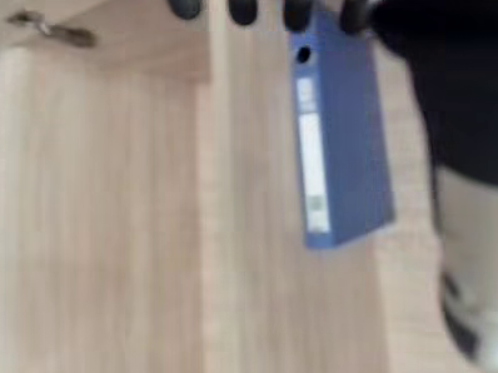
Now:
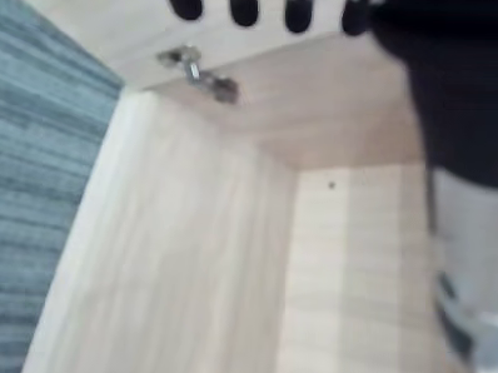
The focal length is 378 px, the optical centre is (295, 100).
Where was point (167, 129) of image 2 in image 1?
[47, 76]
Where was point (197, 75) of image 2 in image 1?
[48, 31]
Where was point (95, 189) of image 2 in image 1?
[0, 135]
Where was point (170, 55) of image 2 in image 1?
[18, 17]
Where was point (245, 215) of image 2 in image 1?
[146, 130]
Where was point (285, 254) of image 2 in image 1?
[193, 152]
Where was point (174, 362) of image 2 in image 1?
[106, 241]
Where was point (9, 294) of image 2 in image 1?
out of view
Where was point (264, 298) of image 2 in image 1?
[178, 186]
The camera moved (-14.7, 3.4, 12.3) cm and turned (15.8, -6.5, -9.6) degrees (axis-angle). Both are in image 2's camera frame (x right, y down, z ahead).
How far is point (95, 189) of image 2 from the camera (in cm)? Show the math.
Same point in image 1: (0, 135)
Lens distortion: small
Without the rotation = (0, 135) rotated by (-15.8, 6.5, 9.6) degrees = (42, 192)
Disparity in x = 42 - 95 = -53 px
Pixels from centre = 42 - 295 = -253 px
Depth = (focal length · move right - pixels from centre · move ahead) / disparity = (378 · (-14.7) - (-253) · 12.3) / (-53) = (-5556.6 - (-3111.9)) / (-53) = -2444.7 / (-53) = 46.1 cm
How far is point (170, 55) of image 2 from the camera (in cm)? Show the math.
Same point in image 1: (18, 17)
Lens distortion: small
Without the rotation = (18, 17) rotated by (-15.8, 6.5, 9.6) degrees = (94, 87)
Disparity in x = 94 - 170 = -76 px
Pixels from centre = 94 - 295 = -201 px
Depth = (focal length · move right - pixels from centre · move ahead) / disparity = (378 · (-14.7) - (-201) · 12.3) / (-76) = (-5556.6 - (-2472.3)) / (-76) = -3084.3 / (-76) = 40.6 cm
